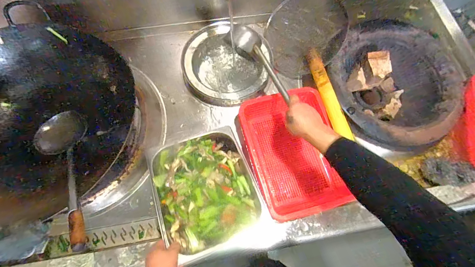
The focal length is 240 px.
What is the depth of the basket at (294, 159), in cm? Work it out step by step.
Edges: (271, 94), (312, 215)
Physical span ~ 38.1 cm
Span in the image = sqrt((312 - 271)**2 + (215 - 94)**2) = 128 px
Depth = focal length * physical span / span in the image = 240 * 38.1 / 128 = 71.4 cm
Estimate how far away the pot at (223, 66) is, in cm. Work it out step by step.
Edges: (193, 33), (244, 101)
Physical span ~ 29.4 cm
Span in the image = sqrt((244 - 193)**2 + (101 - 33)**2) = 85 px
Depth = focal length * physical span / span in the image = 240 * 29.4 / 85 = 83.0 cm
